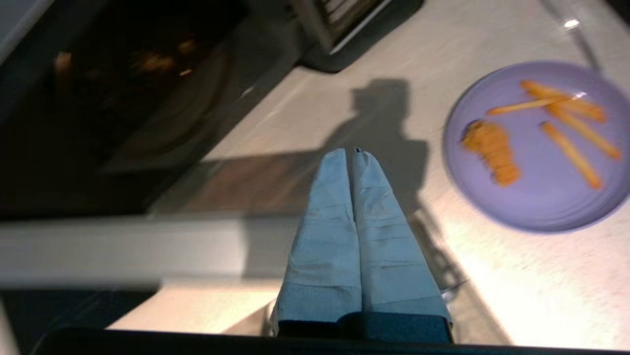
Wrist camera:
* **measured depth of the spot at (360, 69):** 0.44 metres
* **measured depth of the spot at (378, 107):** 0.43 metres
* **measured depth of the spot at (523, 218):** 0.37 metres
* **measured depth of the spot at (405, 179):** 0.41 metres
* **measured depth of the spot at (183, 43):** 0.43 metres
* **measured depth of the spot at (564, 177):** 0.37 metres
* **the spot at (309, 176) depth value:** 0.44 metres
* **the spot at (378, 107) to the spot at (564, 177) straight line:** 0.24 metres
